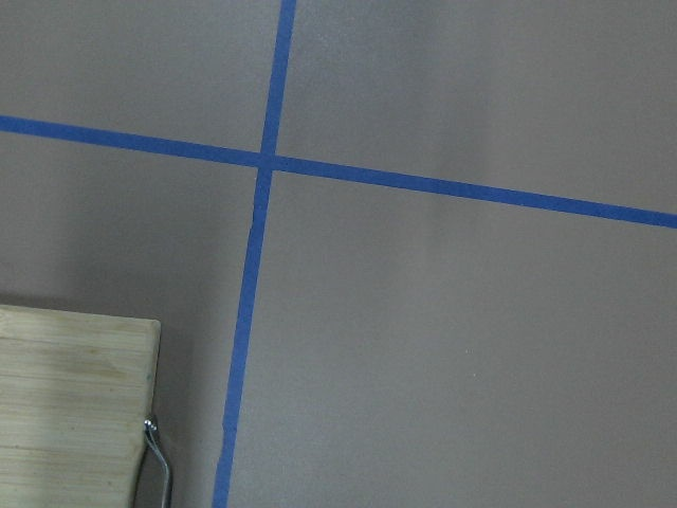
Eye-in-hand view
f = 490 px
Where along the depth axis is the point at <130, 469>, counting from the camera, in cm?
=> Around 30.8 cm
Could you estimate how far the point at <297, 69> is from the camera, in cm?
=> Around 33.9 cm
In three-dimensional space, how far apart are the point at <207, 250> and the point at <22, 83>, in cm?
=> Around 16.4 cm
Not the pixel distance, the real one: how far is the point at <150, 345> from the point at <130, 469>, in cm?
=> Around 7.9 cm
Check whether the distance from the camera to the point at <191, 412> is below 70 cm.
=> Yes
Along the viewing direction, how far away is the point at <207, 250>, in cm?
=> Around 33.2 cm
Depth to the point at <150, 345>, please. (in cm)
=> Around 31.2 cm
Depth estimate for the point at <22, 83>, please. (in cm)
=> Around 32.2 cm
